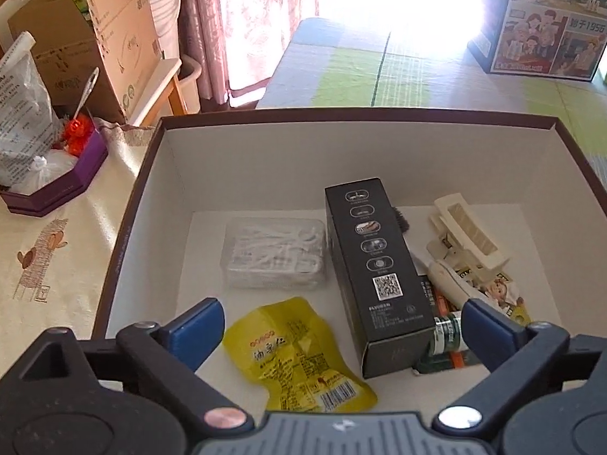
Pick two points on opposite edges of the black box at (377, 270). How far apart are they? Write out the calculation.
Actual size ≈ 14.2 cm
Endpoints: (354, 181), (404, 368)
Size in pixels = √((404 − 354)² + (368 − 181)²) = 194 px
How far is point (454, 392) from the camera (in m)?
0.28
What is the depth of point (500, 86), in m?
0.55
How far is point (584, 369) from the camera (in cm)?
7.9
